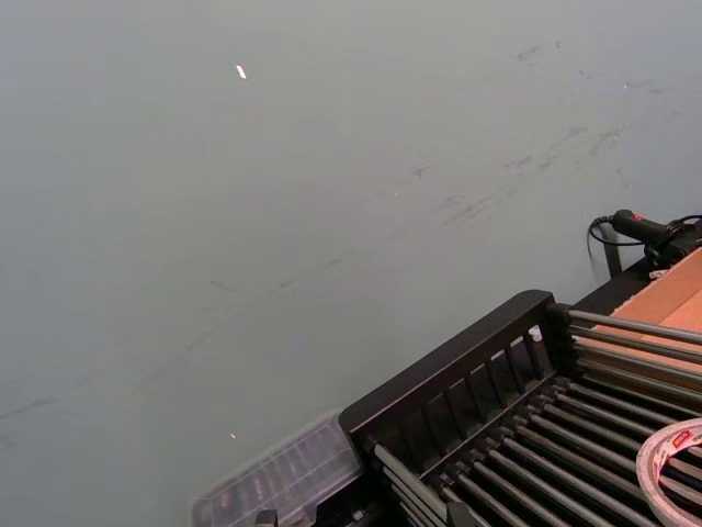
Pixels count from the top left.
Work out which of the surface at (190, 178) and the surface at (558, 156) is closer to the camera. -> The surface at (190, 178) is nearer.
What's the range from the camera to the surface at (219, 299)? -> About 43.6 cm.
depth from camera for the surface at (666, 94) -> Maybe 60.1 cm.
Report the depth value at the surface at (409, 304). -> Estimated at 51.6 cm.
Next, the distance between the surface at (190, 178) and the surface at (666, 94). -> I'd say 63.9 cm.
